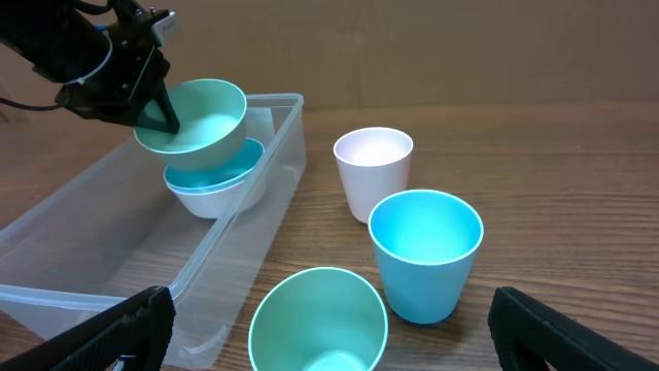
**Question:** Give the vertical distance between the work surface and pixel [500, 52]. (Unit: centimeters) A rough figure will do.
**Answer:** 8 cm

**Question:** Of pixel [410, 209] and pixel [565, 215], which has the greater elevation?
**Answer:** pixel [410, 209]

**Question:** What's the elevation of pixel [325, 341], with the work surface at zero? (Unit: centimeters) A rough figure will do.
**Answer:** 2 cm

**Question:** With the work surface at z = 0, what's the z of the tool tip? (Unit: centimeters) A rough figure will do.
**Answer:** 16 cm

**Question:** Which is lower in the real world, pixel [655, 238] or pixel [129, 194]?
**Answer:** pixel [655, 238]

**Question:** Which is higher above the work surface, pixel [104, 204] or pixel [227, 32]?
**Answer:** pixel [227, 32]

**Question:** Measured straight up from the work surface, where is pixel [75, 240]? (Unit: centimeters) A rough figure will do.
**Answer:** 6 cm

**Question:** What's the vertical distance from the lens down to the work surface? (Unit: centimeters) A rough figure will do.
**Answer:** 25 cm

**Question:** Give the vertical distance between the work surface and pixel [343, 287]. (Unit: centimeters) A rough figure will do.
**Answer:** 7 cm

